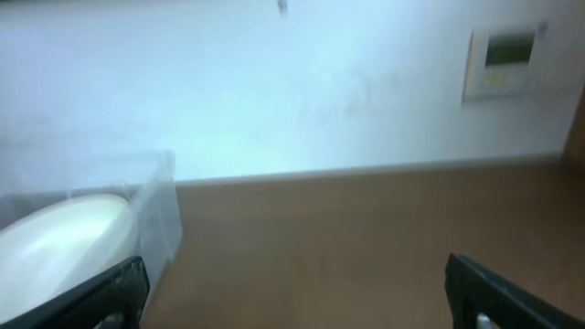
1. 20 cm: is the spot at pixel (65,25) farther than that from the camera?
yes
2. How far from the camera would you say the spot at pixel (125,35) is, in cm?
55.0 cm
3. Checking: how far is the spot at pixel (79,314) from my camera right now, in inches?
2.7 in
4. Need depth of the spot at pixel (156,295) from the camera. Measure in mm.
377 mm
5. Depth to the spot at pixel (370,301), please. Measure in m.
0.340 m
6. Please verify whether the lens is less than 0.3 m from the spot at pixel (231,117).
no
